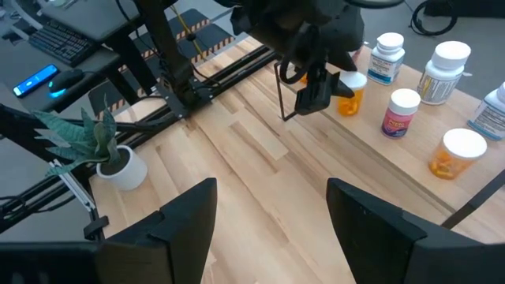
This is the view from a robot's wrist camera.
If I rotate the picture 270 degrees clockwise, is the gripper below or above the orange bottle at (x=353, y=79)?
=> below
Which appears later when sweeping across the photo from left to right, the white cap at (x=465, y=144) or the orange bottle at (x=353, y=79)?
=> the white cap
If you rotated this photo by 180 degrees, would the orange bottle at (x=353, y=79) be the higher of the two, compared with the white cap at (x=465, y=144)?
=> no
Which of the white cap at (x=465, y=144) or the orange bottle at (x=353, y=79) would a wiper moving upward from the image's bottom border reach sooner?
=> the white cap
